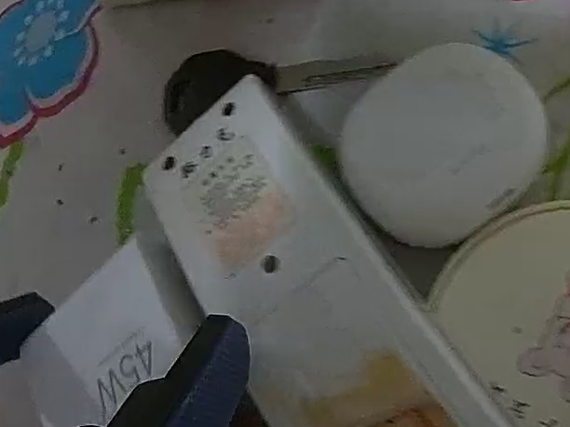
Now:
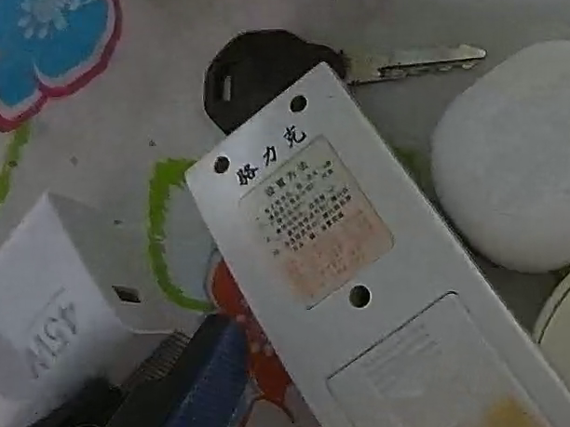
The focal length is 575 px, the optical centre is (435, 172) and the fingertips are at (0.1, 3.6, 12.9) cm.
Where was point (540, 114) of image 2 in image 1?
[430, 106]
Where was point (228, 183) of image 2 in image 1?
[174, 178]
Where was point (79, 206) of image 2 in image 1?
[65, 207]
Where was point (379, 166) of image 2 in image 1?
[288, 156]
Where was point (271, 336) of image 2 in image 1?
[203, 303]
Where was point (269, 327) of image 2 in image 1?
[201, 296]
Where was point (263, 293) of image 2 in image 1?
[197, 266]
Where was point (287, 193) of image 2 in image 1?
[217, 183]
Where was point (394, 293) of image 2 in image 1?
[297, 261]
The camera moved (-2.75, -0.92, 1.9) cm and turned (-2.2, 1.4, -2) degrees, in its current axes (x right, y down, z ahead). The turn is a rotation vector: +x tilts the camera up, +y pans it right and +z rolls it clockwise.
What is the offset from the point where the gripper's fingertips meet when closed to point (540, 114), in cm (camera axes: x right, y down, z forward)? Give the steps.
In image 1: (430, 106)
Lens distortion: small
Corrected for the turn = (430, 106) rotated by (2.2, -1.4, 2) degrees = (419, 83)
Shift in x = 419 - 540 = -121 px
Pixels from centre = 419 - 435 = -16 px
Depth = (focal length * move right - pixels from centre * move ahead) / shift = (575 * (-2.75) - (-16) * 1.9) / (-121) = (-1581.25 - (-30.4)) / (-121) = -1550.85 / (-121) = 12.8 cm
Right of the camera = (x - centre x) * depth / focal length = (540 - 435) * 12.8 / 575 = 2.3 cm
Down from the camera = (y - centre y) * depth / focal length = (114 - 172) * 12.8 / 575 = -1.3 cm
From the fingertips = (right, down, depth) - fingertips = (2.3, -1.3, 12.8) - (0.1, 3.6, 12.9) = (2.2, -4.9, -0.1) cm
Is that point where the fingertips would close? no
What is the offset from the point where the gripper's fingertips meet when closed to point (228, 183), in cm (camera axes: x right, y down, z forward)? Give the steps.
In image 1: (174, 178)
Lens distortion: too large to triangulate
Estimated depth ≈ 12.4 cm
Right of the camera ≈ -4.7 cm
Down from the camera ≈ 0.3 cm
From the fingertips = (right, down, depth) - fingertips = (-4.7, 0.3, 12.4) - (0.1, 3.6, 12.9) = (-4.8, -3.3, -0.5) cm
Is that point where the fingertips would close? no
